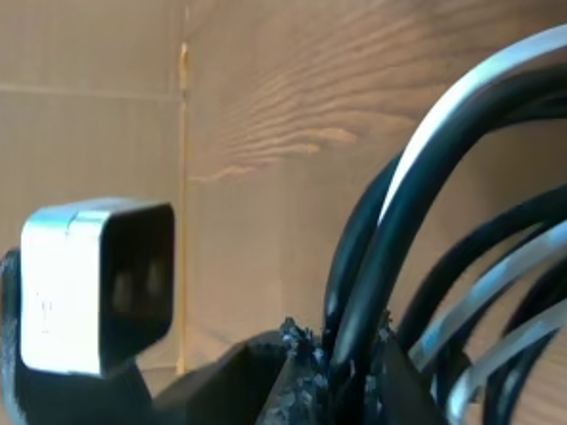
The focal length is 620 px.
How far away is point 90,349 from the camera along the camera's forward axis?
0.505 feet

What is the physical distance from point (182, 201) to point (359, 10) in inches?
21.18

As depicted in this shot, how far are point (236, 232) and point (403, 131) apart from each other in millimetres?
346

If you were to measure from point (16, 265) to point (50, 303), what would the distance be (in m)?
0.015

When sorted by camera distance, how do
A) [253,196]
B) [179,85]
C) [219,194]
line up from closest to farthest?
[253,196] → [219,194] → [179,85]

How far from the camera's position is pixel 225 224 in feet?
2.405

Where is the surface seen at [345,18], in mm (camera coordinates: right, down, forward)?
(47, -144, 448)

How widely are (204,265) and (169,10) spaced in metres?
0.370

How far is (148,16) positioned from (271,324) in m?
0.508

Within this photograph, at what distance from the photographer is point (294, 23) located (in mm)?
538

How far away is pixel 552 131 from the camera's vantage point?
26.6cm

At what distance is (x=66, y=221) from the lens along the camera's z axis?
16.0cm

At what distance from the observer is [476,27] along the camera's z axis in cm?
31.2

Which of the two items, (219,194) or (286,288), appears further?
(219,194)

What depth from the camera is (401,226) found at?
0.106 meters

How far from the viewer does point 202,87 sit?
82.6 cm

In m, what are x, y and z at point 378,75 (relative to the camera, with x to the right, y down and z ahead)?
(0.064, -0.091, 0.405)

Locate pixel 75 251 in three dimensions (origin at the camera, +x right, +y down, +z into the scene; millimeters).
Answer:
(-50, 9, 157)

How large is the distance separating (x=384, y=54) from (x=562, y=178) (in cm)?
17.3

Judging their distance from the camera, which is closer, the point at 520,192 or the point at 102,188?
the point at 520,192

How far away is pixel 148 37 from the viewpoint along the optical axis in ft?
2.890

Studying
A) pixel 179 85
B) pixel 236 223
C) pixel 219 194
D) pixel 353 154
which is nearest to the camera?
pixel 353 154

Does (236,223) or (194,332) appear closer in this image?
(236,223)
